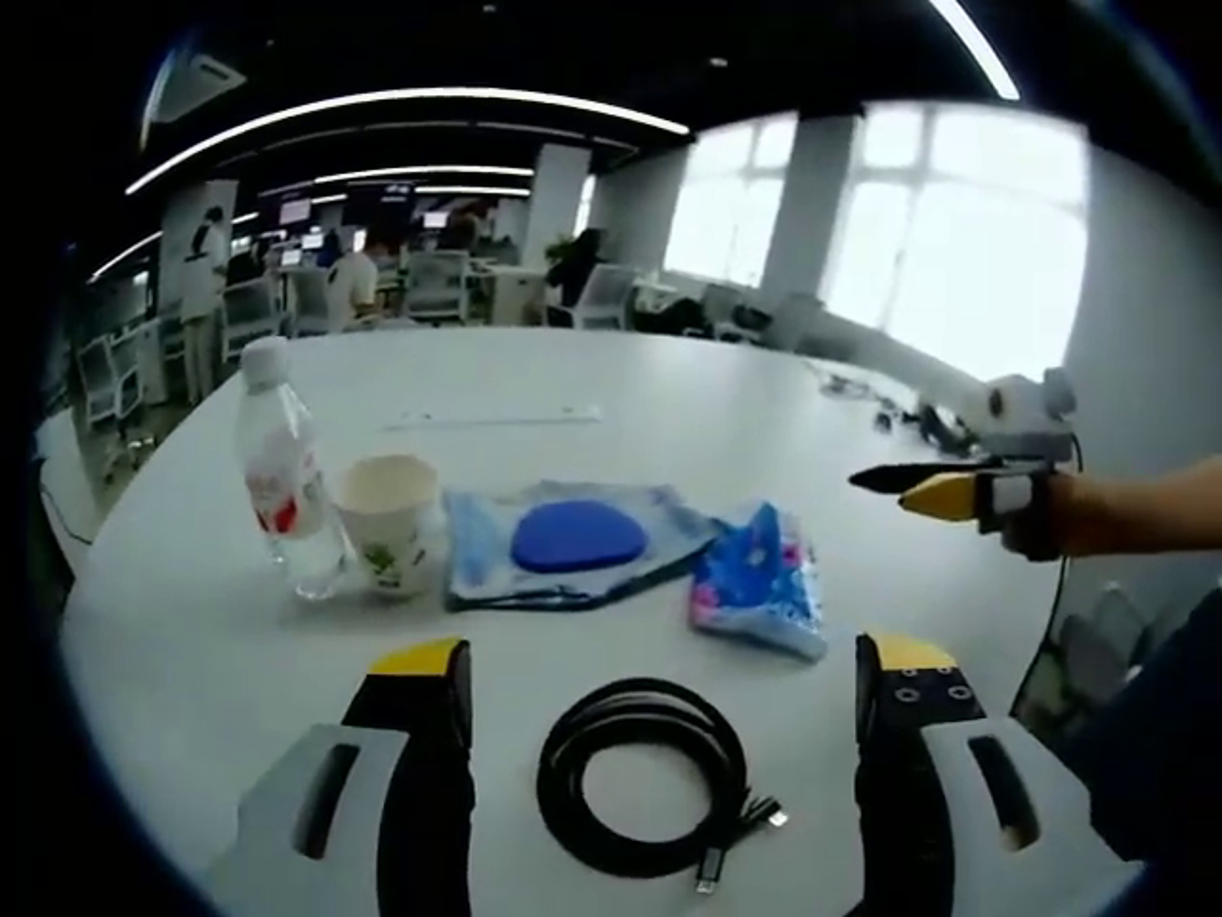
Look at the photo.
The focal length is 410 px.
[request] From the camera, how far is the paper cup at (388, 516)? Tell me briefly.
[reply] The estimated depth of the paper cup at (388, 516) from the camera is 19.7 cm.
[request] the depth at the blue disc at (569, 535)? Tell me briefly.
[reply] The z-distance from the camera to the blue disc at (569, 535) is 31.3 cm.
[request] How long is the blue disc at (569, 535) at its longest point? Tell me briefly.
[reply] The real-world length of the blue disc at (569, 535) comes to approximately 10.7 cm.
